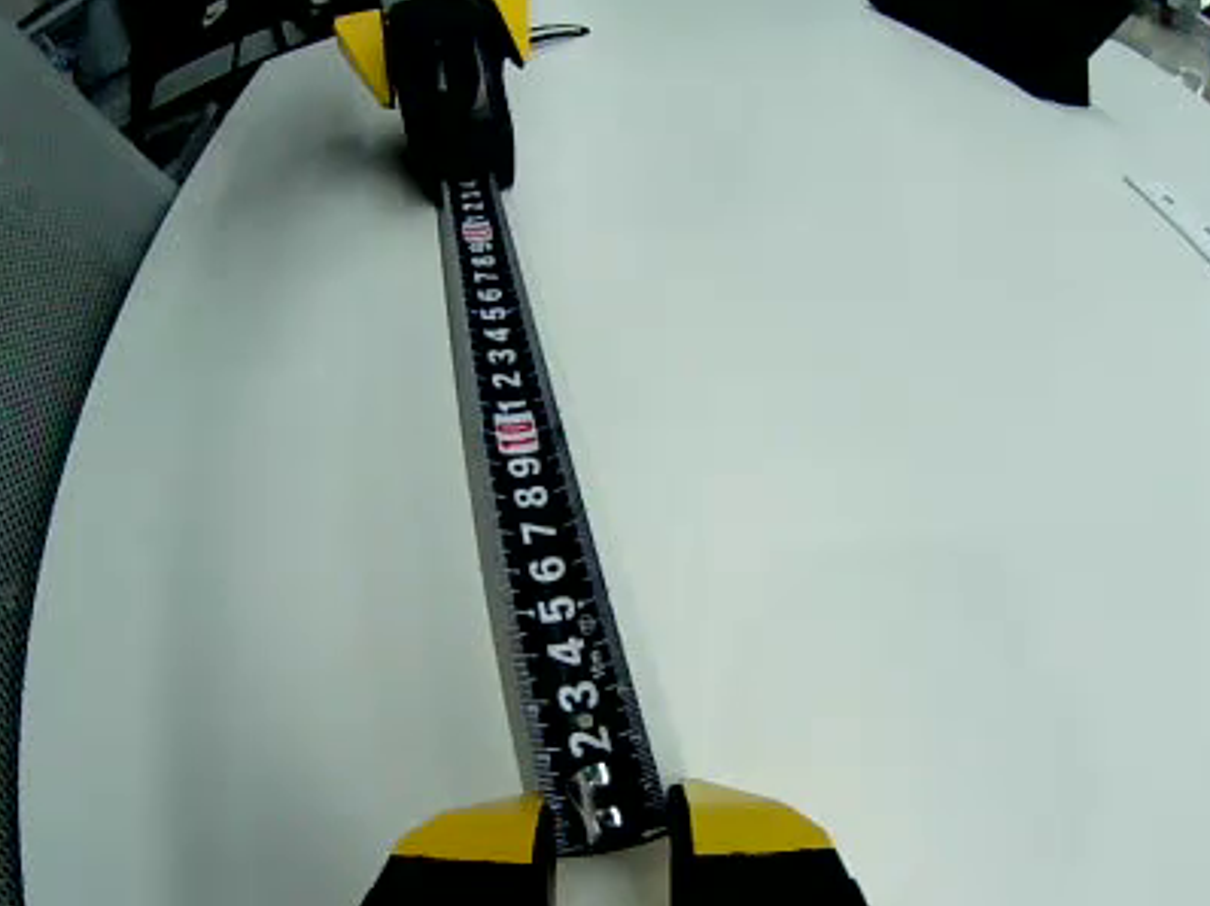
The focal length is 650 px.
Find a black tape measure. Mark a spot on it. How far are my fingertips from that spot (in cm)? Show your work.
Where the fingertips would meet: pixel (610, 784), depth ~ 12.5 cm
Black tape measure: pixel (563, 670), depth ~ 13.4 cm
Ahead = object depth - fingertip depth = 13.4 - 12.5 = 0.9 cm
Right of the fingertips ~ -1.0 cm
Down from the fingertips ~ -2.3 cm
Straight-line distance = sqrt(ahead**2 + right**2 + down**2) = sqrt(0.9**2 + (-1.0)**2 + (-2.3)**2) = 2.7 cm
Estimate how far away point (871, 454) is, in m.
0.169
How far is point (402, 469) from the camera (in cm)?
17.6
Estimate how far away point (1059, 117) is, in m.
0.317
